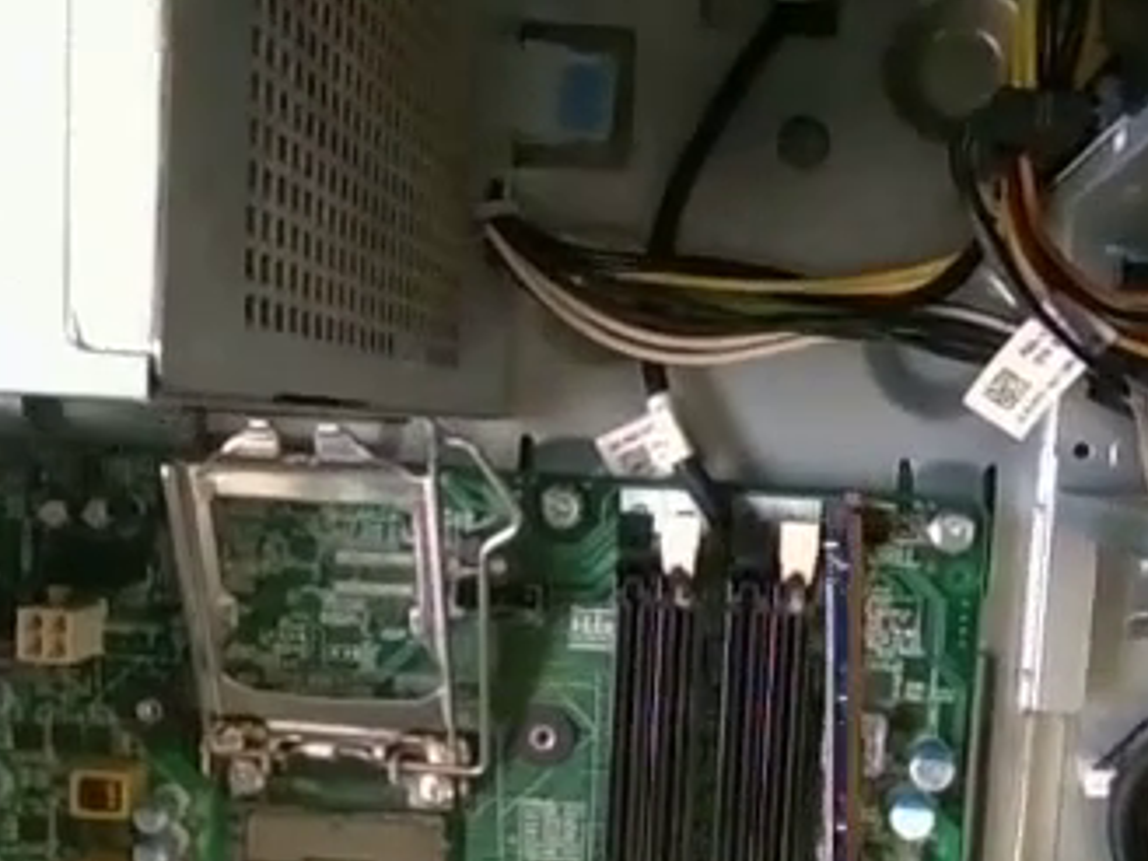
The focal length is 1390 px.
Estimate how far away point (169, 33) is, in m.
0.111
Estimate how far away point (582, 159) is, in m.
0.260
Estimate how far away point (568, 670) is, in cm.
26.1
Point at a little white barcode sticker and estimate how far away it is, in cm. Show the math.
Location: (1034, 365)
Edges: (988, 421), (1059, 339)
Size in pixels = √((1059 - 988)² + (421 - 339)²) = 108 px
Actual size ≈ 1.8 cm
Distance = focal length · actual size / size in pixels = 1390 · 1.8 / 108 = 23.2 cm
